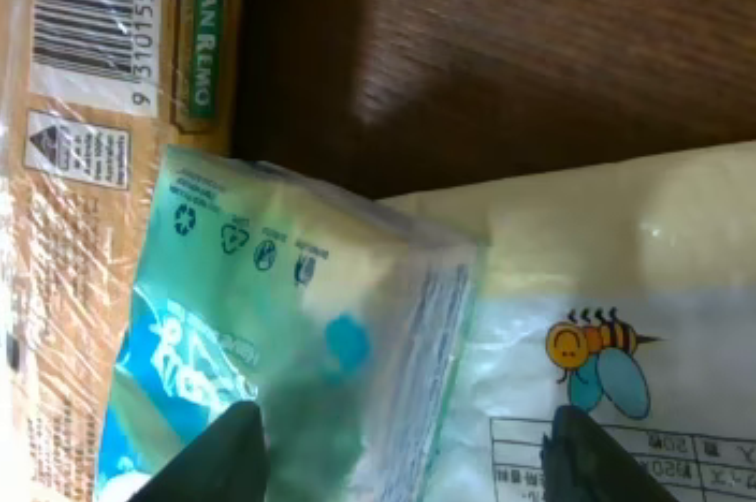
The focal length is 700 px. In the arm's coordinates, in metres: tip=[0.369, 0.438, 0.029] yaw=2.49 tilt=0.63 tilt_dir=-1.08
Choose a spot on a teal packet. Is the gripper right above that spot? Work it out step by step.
Teal packet: at (260, 380)
Going straight down, the gripper lands at: (400, 439)
Gap right in the image ≈ -0.014 m
Gap up in the image ≈ 0.009 m
Image right, in the arm's axes = (cos(yaw), sin(yaw)) = (cos(2.49), sin(2.49)) = (-0.795, 0.606)
Image up, in the arm's axes = (-sin(yaw), cos(yaw)) = (-0.606, -0.795)
Move = gap right × image right + gap up × image up = -0.014 × (-0.795, 0.606) + 0.009 × (-0.606, -0.795) = (0.006, -0.016) m
Target = tip + move = (0.369, 0.438) + (0.006, -0.016) = (0.375, 0.422) m
Length of the move = √(0.006² + (-0.016)²) = 0.017 m
Lined up (within 0.02 m)? 0.017 < 0.02, so yes
